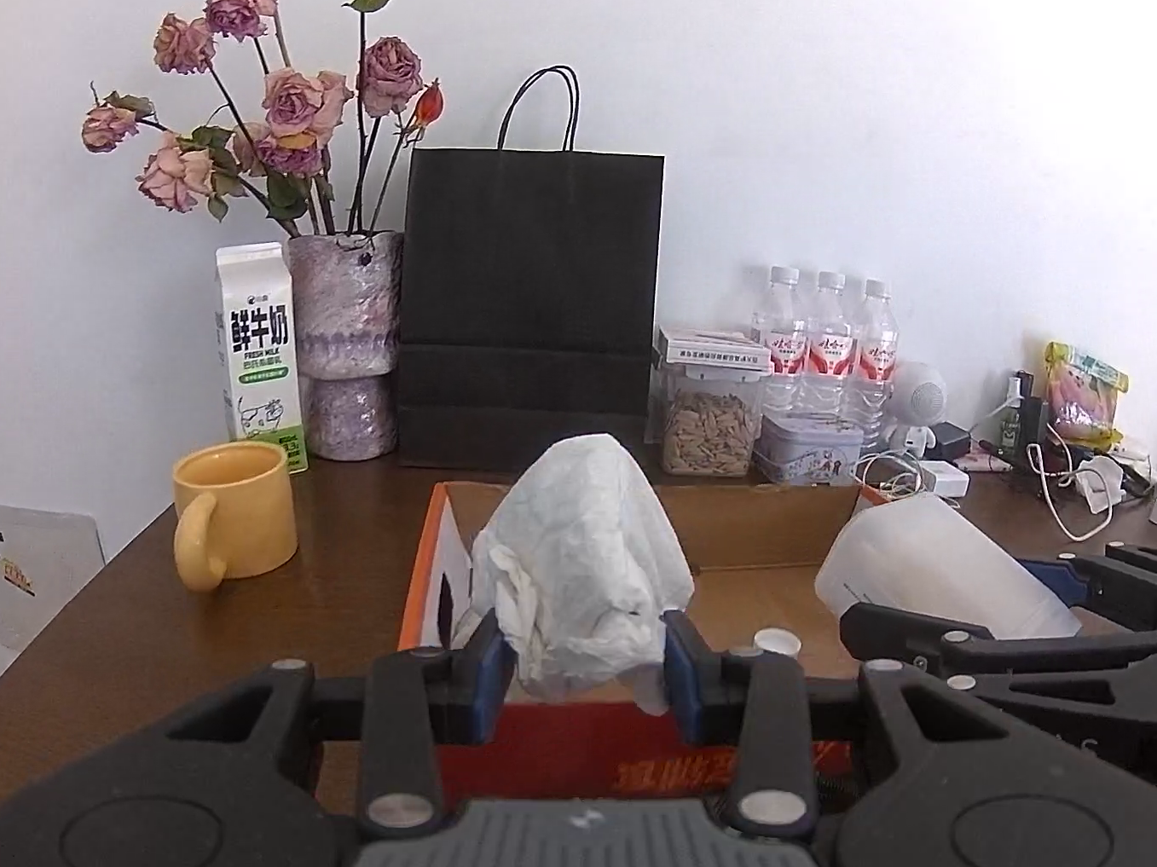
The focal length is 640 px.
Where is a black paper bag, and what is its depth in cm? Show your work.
Location: (529, 254)
Opposite edges: (403, 259), (656, 276)
Size in pixels = √((656 − 403)² + (276 − 259)²) = 254 px
True size ≈ 24.9 cm
Distance from the camera = focal length × true size ÷ size in pixels = 640 × 24.9 ÷ 254 = 62.7 cm
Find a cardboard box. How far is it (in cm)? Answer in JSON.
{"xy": [755, 546], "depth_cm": 47.6}
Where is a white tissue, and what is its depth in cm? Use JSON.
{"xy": [581, 566], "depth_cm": 12.7}
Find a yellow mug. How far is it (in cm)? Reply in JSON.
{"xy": [234, 504], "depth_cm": 39.5}
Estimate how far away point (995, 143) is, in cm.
65.2
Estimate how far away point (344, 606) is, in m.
0.401
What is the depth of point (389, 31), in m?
0.582
